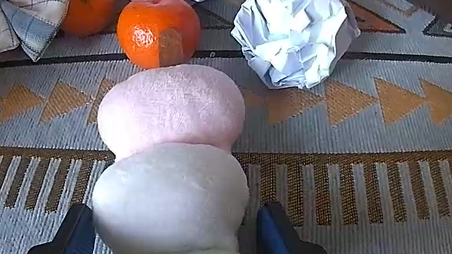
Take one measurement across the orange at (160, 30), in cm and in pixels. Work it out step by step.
Real size ≈ 3.9 cm
Opposite edges: (117, 36), (200, 25)
Size in the image = √((200 - 117)² + (36 - 25)²) = 84 px
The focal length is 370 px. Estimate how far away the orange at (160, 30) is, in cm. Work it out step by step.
Depth = focal length × real size / size in the image = 370 × 3.9 / 84 = 17.2 cm
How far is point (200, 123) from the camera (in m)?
0.125
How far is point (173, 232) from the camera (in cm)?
9.8
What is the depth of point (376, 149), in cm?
13.4
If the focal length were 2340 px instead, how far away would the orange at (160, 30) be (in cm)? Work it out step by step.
Depth = focal length × real size / size in the image = 2340 × 3.9 / 84 = 108.6 cm
